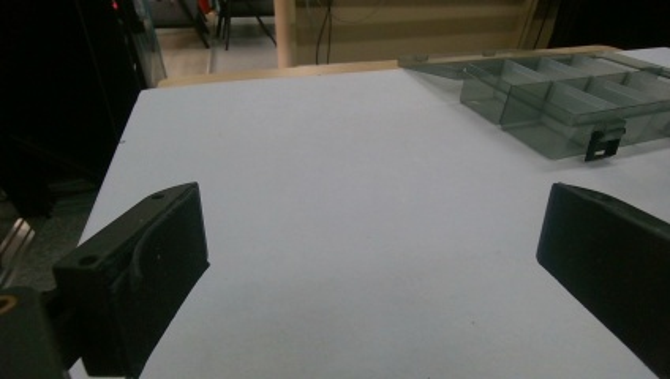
The compartment box at pixel (552, 106) appears at a camera distance of 26.6 cm.
The picture puts the spot at pixel (474, 169) at a depth of 26.3 cm.
Behind the spot at pixel (35, 229), at a greater camera distance, sits the spot at pixel (207, 67), by 124.1 cm.
The direct distance between the compartment box at pixel (552, 106) and the spot at pixel (35, 229) works out to 149.5 cm.
The camera is separated from the spot at pixel (555, 303) by 16.9 cm.
